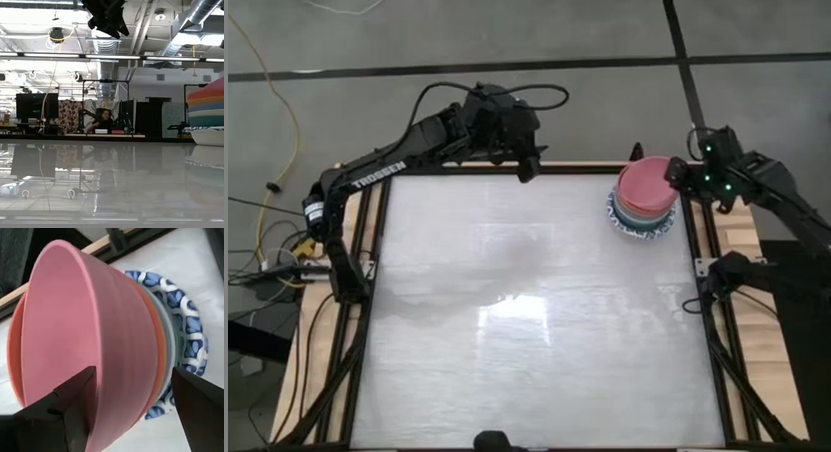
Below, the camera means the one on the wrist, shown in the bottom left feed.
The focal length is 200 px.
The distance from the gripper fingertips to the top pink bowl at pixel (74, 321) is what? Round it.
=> About 11 cm
